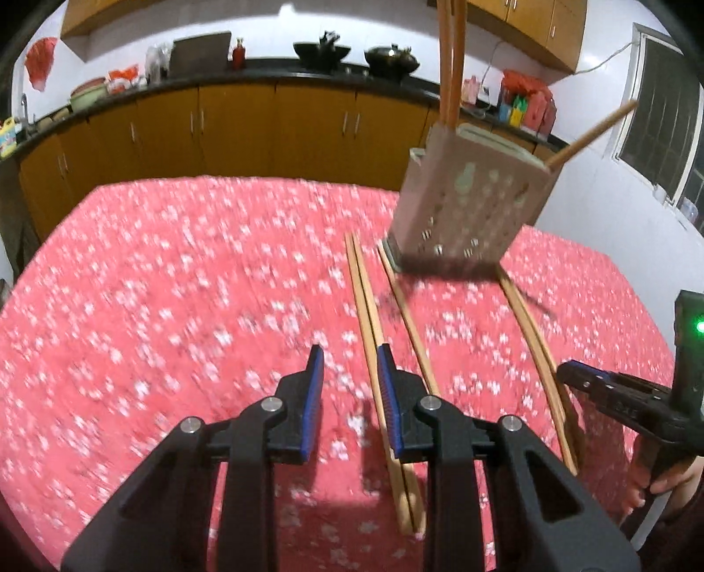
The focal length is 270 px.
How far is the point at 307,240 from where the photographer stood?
26.5cm

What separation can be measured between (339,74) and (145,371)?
1406mm

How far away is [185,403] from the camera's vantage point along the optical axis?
13.2 cm

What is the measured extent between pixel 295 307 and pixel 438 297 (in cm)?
12.8

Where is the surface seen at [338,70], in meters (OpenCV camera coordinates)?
(-0.068, -1.165, 1.112)

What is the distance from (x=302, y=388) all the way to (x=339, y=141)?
1325 mm

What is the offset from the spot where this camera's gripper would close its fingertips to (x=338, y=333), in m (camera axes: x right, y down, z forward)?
(-0.009, -0.001, 0.064)

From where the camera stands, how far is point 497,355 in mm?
203

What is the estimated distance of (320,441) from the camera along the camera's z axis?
13.7 cm

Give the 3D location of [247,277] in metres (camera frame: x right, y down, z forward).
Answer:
(-0.086, -0.008, 0.215)

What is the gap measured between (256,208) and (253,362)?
19.2 centimetres

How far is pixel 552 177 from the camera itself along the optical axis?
18.2cm

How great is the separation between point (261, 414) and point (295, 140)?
4.346 feet

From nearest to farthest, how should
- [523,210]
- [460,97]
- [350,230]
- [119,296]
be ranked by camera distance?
[460,97], [119,296], [523,210], [350,230]

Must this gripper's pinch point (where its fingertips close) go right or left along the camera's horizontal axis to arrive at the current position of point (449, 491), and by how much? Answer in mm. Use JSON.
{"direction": "right", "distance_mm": 22}

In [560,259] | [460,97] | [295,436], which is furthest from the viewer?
[560,259]

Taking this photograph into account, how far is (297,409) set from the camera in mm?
74

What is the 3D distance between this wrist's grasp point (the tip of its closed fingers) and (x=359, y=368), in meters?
0.05

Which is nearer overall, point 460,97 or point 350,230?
point 460,97

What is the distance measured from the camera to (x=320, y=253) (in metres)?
0.25

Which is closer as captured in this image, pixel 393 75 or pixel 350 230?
pixel 350 230

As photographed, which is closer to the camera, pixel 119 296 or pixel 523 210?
pixel 119 296

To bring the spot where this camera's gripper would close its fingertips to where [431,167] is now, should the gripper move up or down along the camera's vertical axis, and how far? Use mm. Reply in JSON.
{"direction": "up", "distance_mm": 123}

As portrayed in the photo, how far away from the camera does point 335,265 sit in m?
0.24

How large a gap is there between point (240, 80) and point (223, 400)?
129.2cm

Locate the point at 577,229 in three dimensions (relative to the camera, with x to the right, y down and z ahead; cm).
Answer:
(152.3, -38.4, 131.5)

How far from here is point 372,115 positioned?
3.598 feet
